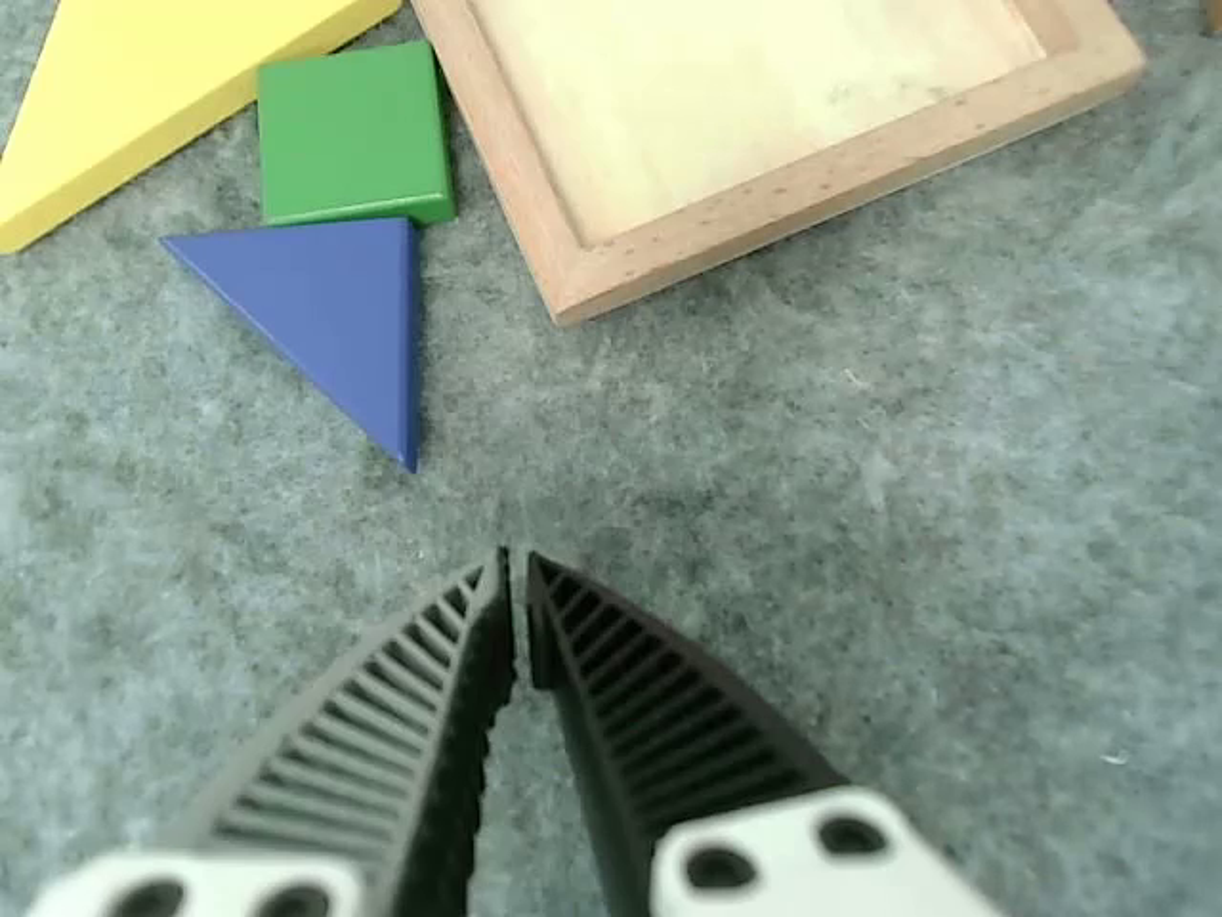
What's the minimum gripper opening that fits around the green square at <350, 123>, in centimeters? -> about 3.3 cm
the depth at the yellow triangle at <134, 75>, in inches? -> about 6.3 in
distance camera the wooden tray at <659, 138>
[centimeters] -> about 15.8 cm
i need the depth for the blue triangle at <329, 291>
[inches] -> about 5.8 in
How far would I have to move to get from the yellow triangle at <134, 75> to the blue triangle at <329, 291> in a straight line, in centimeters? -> about 6.0 cm
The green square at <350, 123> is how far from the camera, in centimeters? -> about 15.4 cm
